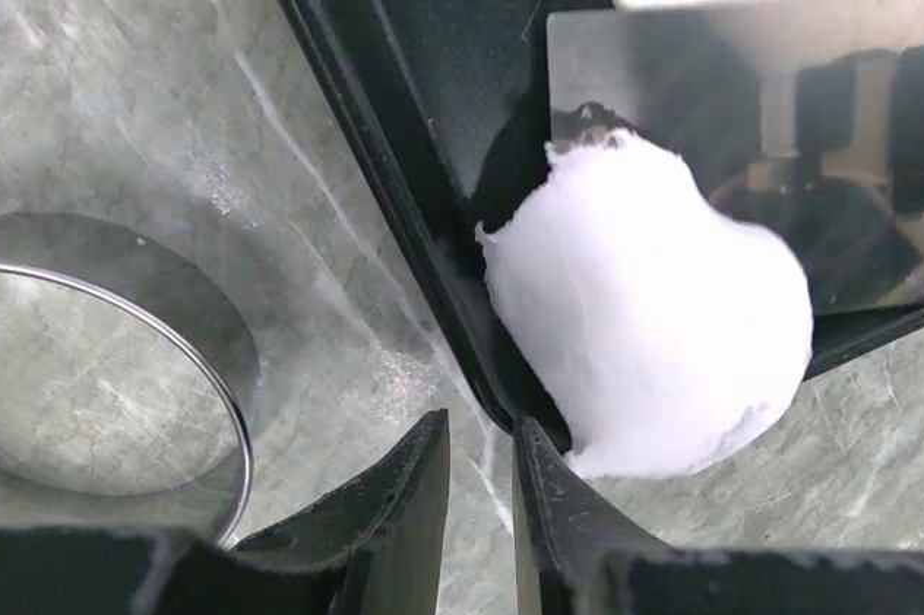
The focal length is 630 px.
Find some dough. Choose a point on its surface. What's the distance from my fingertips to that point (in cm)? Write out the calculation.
Where the fingertips would meet: pixel (482, 428), depth ≈ 14.9 cm
Dough: pixel (651, 314), depth ≈ 13.2 cm
Forward = object depth - fingertip depth = 13.2 - 14.9 = -1.7 cm
Right of the fingertips ≈ 3.6 cm
Down from the fingertips ≈ -2.6 cm
Straight-line distance = sqrt(forward^2 + right^2 + down^2) = sqrt((-1.7)^2 + 3.6^2 + (-2.6)^2) = 4.8 cm
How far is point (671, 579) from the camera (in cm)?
3.3
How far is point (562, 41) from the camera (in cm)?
13.0
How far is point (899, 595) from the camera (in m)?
0.03
